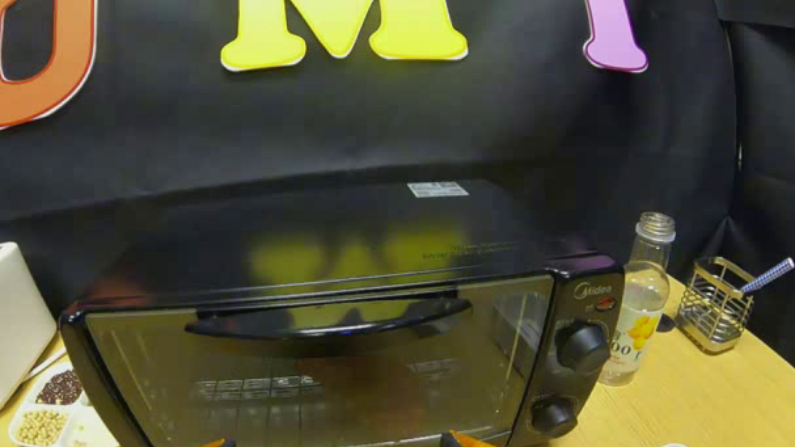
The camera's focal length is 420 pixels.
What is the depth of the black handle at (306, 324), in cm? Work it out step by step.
True span ≈ 12.7 cm
Edges: (190, 332), (462, 315)
Span in pixels = √((462 - 190)² + (332 - 315)²) = 273 px
Depth = focal length × true span / span in pixels = 420 × 12.7 / 273 = 19.5 cm
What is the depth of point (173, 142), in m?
0.457
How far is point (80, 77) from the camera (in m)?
0.400
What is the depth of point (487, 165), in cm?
52.5
